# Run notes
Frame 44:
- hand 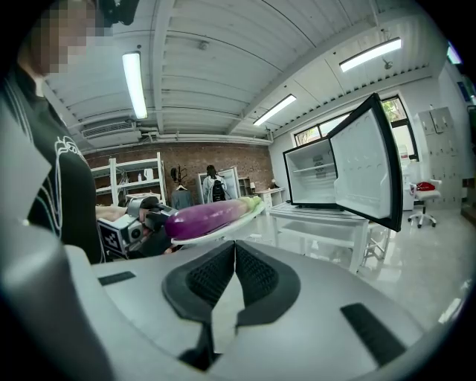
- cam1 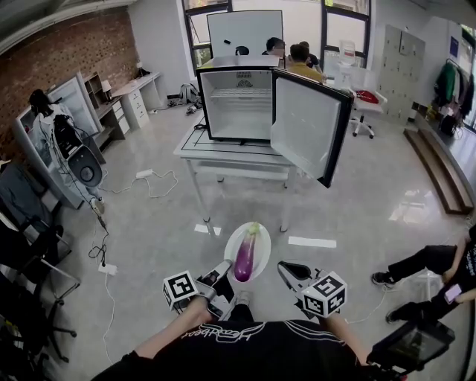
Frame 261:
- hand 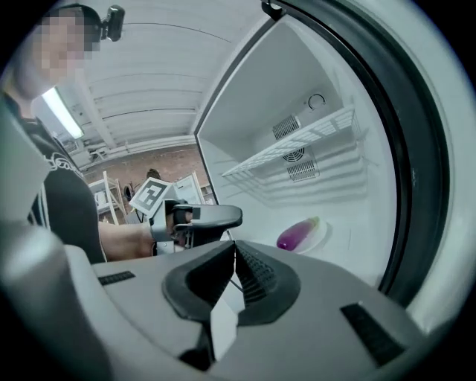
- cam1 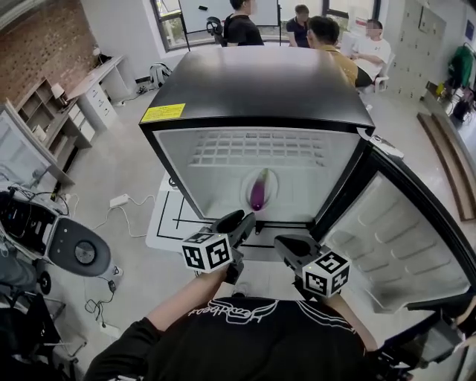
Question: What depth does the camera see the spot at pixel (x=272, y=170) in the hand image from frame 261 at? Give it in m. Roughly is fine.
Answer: 0.4 m

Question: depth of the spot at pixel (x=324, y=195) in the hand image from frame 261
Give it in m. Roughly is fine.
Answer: 0.3 m

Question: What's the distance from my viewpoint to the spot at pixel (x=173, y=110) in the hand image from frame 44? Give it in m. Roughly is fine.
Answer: 1.9 m

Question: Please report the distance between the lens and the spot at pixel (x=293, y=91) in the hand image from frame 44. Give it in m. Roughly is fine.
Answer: 1.9 m

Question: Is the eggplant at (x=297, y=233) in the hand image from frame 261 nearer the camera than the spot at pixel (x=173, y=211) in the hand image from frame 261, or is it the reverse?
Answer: the spot at pixel (x=173, y=211) in the hand image from frame 261

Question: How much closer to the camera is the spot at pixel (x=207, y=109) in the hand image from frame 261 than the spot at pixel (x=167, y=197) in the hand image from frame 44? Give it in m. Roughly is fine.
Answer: 2.2 m

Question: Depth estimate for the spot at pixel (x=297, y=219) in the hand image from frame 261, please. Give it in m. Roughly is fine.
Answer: 0.4 m

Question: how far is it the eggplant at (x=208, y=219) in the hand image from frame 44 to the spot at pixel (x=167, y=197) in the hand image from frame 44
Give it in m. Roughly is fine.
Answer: 2.9 m

